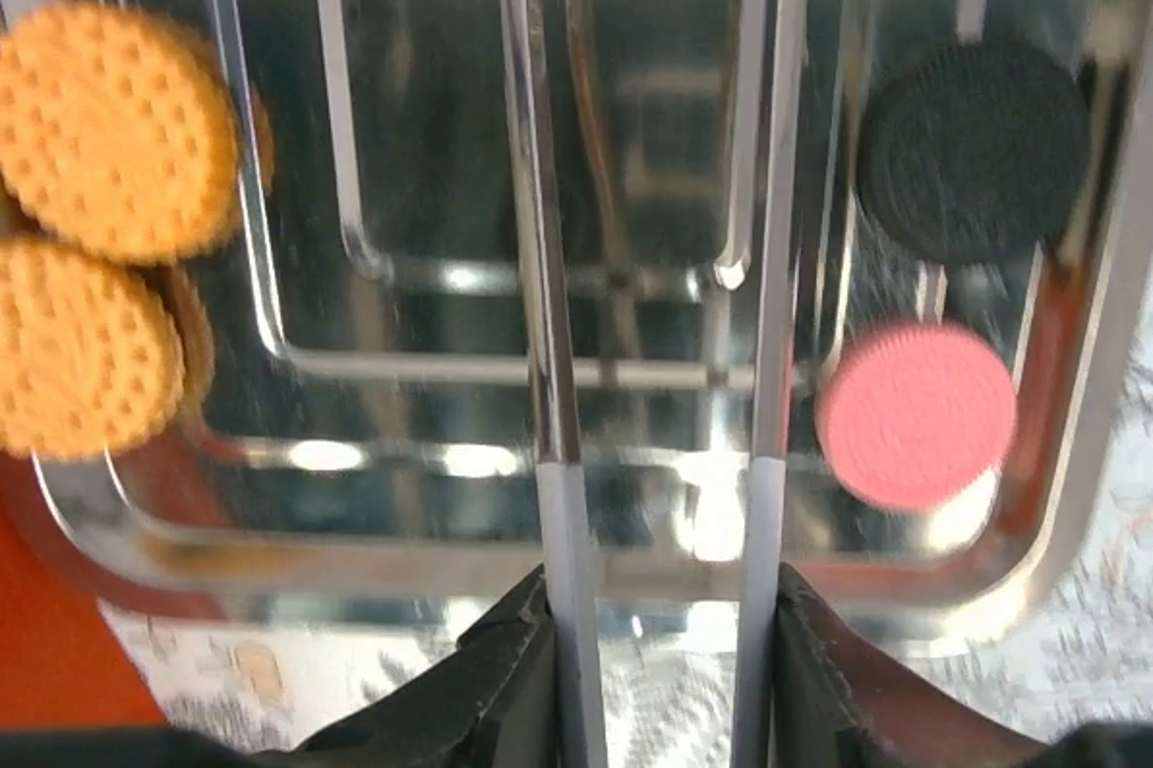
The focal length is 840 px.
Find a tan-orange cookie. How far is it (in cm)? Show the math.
Location: (43, 337)
Edges: (46, 240), (46, 455)
Span in the image = 455 - 240 = 215 px
Physical span: about 4.7 cm
Distance = focal length * physical span / span in the image = 840 * 4.7 / 215 = 18.4 cm
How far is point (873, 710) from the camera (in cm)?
8.1
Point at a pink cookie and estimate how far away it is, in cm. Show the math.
Location: (916, 407)
Edges: (831, 467), (997, 356)
Span in the image = sqrt((997 - 831)^2 + (467 - 356)^2) = 200 px
Physical span: about 4.4 cm
Distance = focal length * physical span / span in the image = 840 * 4.4 / 200 = 18.5 cm
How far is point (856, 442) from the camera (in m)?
0.195
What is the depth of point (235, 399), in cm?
19.9
